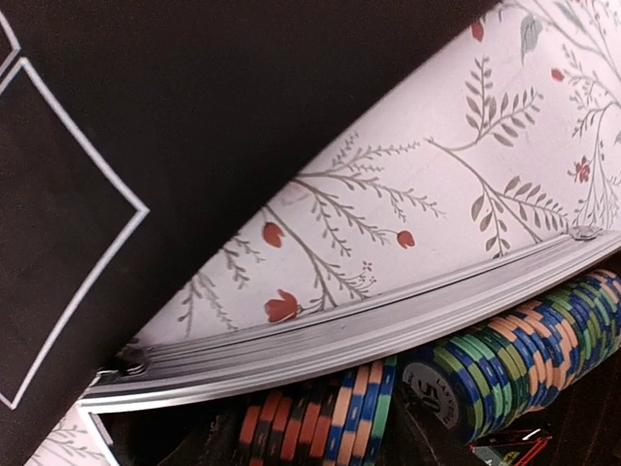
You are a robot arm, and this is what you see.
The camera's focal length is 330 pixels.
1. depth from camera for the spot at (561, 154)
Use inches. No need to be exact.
Estimated at 5 in.
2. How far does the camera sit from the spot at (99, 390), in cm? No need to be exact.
Its depth is about 7 cm.
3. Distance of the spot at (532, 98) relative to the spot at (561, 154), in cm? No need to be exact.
Around 3 cm.
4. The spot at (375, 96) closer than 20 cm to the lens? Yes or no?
Yes
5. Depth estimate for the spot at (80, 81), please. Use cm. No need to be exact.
7 cm, roughly.
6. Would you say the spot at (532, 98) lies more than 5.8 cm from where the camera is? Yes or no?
Yes
